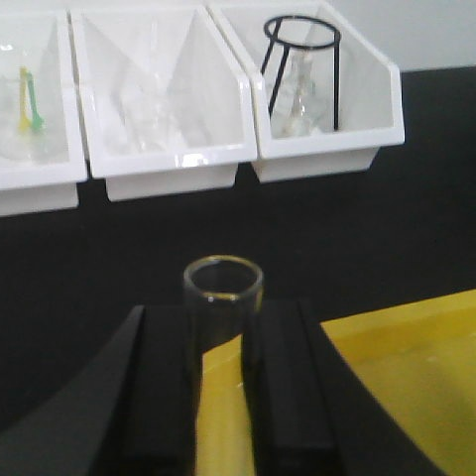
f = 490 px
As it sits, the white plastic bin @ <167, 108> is 11.1 cm tall.
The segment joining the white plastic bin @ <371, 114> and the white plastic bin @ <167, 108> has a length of 23.9 cm.
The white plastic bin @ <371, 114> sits 52.6 cm from the camera.
